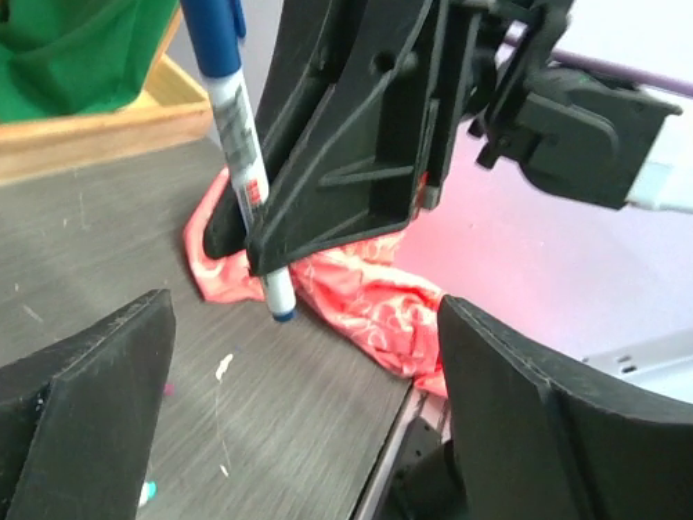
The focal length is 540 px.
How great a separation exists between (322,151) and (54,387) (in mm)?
112

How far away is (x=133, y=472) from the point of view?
11.3 cm

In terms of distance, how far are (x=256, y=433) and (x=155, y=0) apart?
1.209ft

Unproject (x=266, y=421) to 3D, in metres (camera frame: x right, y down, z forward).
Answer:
(-0.065, 0.129, 0.434)

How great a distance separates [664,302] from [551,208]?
169 mm

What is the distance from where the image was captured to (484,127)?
0.939 feet

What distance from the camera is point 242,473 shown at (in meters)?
0.387

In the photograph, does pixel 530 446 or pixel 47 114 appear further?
pixel 47 114

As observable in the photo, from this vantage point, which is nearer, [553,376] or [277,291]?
[553,376]

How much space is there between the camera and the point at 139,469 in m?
0.116

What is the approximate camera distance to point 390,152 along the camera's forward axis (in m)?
0.207

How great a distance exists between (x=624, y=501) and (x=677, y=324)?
26.93 inches

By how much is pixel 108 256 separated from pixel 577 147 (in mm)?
363

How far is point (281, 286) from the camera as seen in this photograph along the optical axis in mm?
175

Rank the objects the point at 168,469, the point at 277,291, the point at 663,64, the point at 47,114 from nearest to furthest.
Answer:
the point at 277,291
the point at 168,469
the point at 47,114
the point at 663,64

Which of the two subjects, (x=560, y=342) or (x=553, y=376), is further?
(x=560, y=342)

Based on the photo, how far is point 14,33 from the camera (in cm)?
51.5

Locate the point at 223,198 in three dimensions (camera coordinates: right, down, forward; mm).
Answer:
(-39, -19, 169)

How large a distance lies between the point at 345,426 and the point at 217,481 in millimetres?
151

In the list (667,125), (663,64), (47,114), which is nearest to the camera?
(667,125)

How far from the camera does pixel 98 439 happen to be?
0.306 ft

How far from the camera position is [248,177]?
0.155 meters

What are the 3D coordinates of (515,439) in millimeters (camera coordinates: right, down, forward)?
(29, 31, 97)
